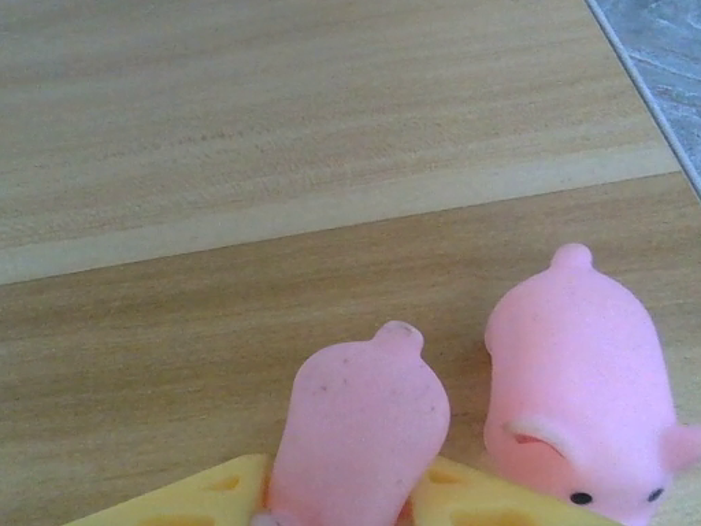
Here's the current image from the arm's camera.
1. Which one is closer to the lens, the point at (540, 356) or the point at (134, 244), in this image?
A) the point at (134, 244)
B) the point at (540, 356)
B
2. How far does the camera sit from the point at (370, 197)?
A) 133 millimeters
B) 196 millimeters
A
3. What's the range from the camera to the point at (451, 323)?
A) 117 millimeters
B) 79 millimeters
A
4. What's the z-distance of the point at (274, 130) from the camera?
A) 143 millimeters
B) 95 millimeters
A
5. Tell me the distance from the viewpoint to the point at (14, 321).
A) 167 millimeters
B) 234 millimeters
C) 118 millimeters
C
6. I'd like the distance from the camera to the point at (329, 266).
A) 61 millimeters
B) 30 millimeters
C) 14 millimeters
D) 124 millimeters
D
